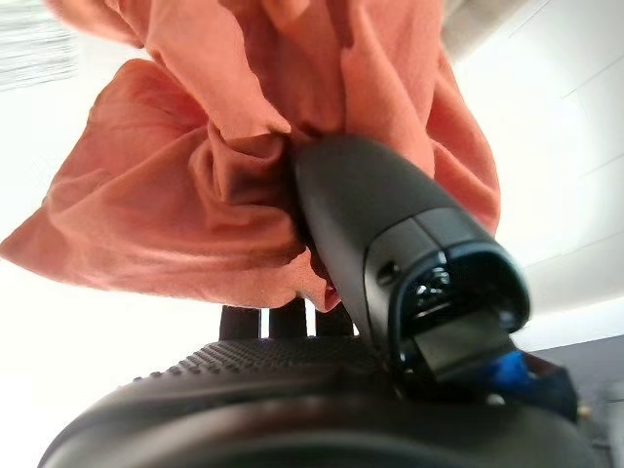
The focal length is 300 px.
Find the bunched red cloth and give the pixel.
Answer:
(186, 205)

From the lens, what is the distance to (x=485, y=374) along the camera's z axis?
0.048m

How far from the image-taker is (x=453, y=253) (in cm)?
4.9

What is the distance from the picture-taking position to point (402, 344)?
0.173 ft
